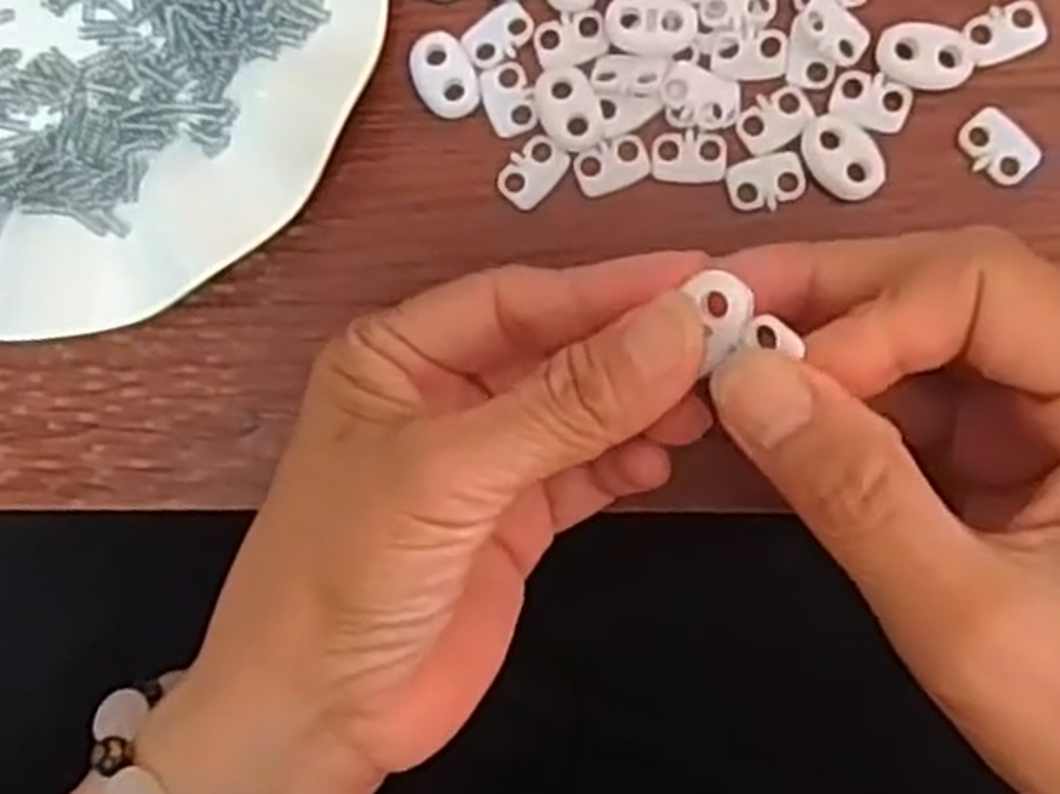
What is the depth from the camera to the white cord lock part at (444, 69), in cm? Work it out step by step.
Edge pixels: (443, 31), (443, 119)
Physical span across the view ≈ 2.3 cm
Apparent span = 119 − 31 = 88 px
Focal length ≈ 1110 px
Depth = focal length × physical span ÷ apparent span = 1110 × 2.3 ÷ 88 = 29.0 cm
